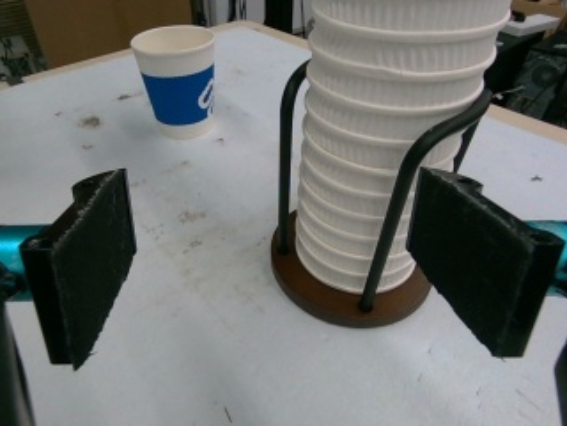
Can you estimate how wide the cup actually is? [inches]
2.6 inches
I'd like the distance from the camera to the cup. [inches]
14.1 inches
